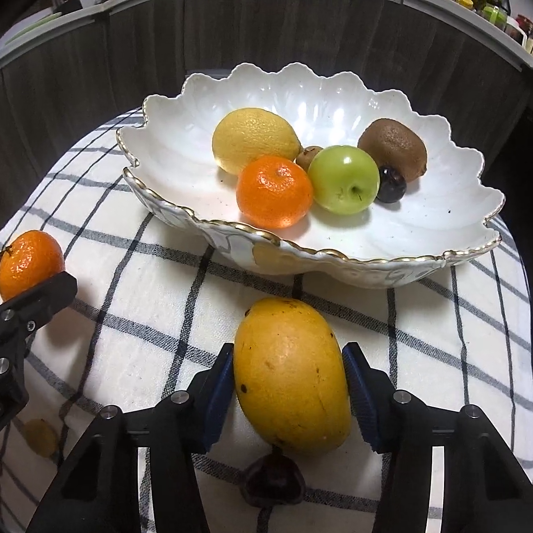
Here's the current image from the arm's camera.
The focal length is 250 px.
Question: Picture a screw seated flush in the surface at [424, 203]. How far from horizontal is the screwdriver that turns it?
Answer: 60°.

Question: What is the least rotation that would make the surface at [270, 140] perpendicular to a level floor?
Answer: 44°.

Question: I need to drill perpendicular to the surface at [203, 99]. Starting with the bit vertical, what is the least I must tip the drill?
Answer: 57°.

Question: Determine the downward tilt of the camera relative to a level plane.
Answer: 57°.

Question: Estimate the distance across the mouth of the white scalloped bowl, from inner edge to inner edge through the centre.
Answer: 26.7 centimeters.

